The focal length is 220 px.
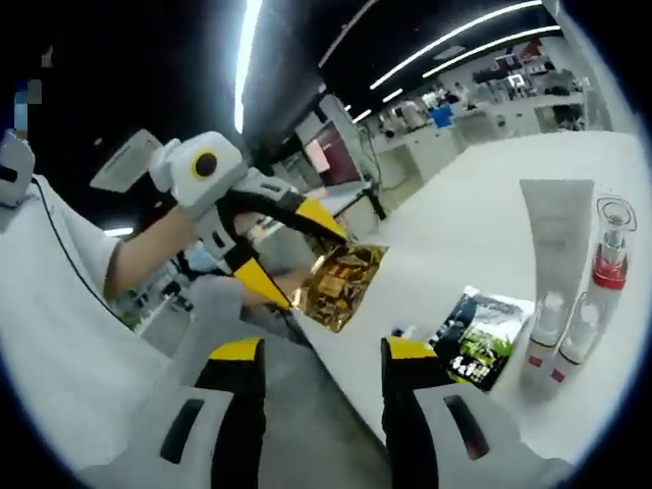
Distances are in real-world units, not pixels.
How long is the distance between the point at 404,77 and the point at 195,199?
567.1cm

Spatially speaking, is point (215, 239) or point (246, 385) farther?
point (215, 239)

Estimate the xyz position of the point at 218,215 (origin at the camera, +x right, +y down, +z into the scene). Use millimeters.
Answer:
(-101, -30, 193)

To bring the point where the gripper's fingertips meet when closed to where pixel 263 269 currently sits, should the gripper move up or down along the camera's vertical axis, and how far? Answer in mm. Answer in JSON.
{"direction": "up", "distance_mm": 37}

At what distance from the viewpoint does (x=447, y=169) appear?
30.57 inches

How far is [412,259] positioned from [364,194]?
0.299 metres

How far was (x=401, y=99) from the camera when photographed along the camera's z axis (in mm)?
4056

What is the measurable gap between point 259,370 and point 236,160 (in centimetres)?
18.8

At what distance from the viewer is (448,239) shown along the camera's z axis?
0.405 m

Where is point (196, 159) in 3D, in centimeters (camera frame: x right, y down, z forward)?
(-11.1, -7.6, 15.6)

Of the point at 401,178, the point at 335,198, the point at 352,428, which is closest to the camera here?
the point at 352,428

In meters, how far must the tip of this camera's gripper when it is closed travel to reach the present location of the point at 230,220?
0.147

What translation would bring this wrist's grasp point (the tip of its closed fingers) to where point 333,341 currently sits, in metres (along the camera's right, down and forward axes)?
(0.009, 0.115, 0.230)

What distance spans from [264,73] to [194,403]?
2.862 ft

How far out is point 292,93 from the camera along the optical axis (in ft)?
1.793

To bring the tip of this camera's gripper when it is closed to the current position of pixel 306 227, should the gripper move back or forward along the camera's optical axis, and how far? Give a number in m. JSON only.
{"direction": "forward", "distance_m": 0.060}

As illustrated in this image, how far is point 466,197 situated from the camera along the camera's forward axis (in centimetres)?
50.1

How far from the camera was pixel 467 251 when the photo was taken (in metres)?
0.340

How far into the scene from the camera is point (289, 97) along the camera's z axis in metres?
0.574

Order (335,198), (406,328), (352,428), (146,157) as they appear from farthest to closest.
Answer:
(146,157)
(335,198)
(406,328)
(352,428)

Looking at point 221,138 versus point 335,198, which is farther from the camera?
point 335,198

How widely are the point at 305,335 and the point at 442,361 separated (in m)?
0.296

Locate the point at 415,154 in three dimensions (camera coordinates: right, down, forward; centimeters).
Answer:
(126.8, -125.2, 258.0)

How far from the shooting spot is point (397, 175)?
10.854ft

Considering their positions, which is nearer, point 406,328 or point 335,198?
point 406,328

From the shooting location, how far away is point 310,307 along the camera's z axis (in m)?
0.140

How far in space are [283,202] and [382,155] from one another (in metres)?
3.474
